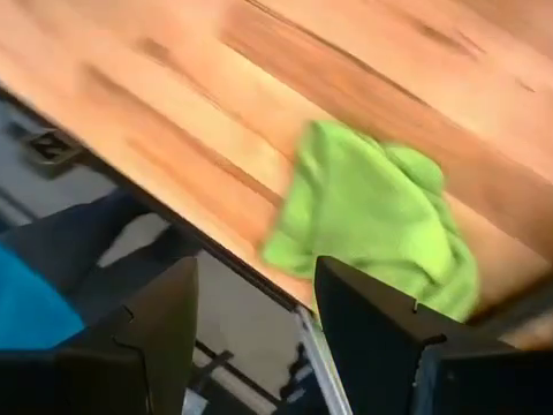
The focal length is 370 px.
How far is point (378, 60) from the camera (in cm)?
25.7
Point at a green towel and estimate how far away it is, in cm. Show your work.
Position in the image: (364, 214)
Edge pixels: (290, 189), (470, 253)
Size in the image = √((470 - 290)² + (253 - 189)²) = 191 px
Actual size ≈ 14.4 cm
Distance from the camera = focal length × actual size / size in the image = 370 × 14.4 / 191 = 27.9 cm
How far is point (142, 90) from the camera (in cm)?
35.6
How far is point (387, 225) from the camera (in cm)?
26.8
